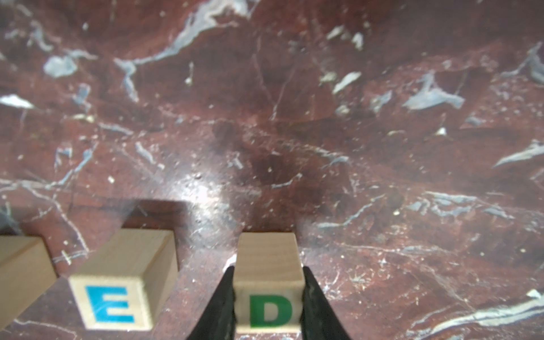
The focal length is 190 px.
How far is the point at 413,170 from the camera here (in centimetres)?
9.5

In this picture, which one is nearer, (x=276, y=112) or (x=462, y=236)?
(x=276, y=112)

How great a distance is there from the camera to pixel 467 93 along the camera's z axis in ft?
0.273

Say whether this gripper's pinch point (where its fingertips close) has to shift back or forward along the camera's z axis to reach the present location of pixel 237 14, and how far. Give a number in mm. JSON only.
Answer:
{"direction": "back", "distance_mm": 22}

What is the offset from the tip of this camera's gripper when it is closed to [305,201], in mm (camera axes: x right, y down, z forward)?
(19, -34, 4)

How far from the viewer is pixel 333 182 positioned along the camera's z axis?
0.096 m

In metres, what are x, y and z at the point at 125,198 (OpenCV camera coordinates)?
(-0.073, 0.015, 0.098)

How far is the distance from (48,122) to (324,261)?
0.151 meters

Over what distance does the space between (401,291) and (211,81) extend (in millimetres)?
158

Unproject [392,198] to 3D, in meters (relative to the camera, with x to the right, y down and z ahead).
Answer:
(0.065, 0.015, 0.099)

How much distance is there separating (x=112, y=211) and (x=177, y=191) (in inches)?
1.46

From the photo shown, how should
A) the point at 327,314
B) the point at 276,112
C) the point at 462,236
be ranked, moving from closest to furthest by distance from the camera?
1. the point at 327,314
2. the point at 276,112
3. the point at 462,236

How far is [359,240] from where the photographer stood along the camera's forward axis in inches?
4.23

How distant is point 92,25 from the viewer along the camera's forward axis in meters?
0.074

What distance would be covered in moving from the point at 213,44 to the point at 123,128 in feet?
0.176

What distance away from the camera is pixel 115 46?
7.6cm

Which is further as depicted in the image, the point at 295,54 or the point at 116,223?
the point at 116,223

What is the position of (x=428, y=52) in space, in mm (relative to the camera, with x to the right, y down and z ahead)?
(66, -44, 78)

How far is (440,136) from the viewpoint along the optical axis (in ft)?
0.293

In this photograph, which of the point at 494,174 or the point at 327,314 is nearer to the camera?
the point at 327,314

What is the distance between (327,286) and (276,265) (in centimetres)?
5.4

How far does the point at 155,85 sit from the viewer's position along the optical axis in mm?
81

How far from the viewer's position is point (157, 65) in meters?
0.079

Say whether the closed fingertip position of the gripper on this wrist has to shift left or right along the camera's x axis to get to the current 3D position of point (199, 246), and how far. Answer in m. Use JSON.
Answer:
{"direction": "left", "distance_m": 0.039}

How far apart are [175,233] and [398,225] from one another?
0.401 feet

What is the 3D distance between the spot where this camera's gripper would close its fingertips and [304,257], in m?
0.026

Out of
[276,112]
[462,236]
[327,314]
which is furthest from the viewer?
[462,236]
